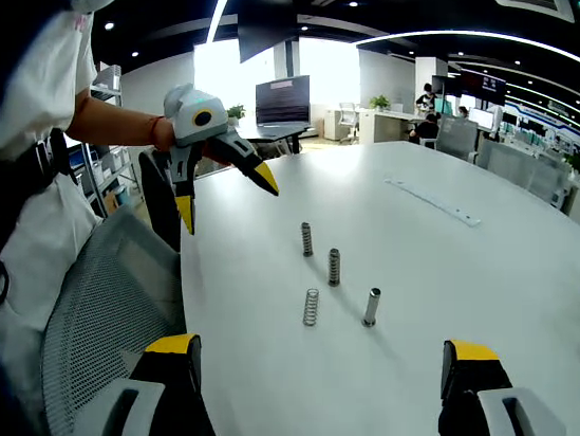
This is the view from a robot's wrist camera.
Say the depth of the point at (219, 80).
Depth: 3449 mm.
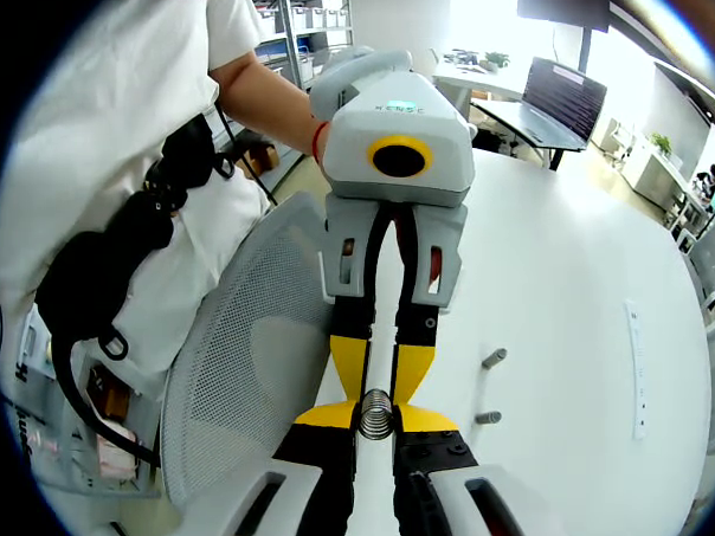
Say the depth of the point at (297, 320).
Depth: 340 mm.
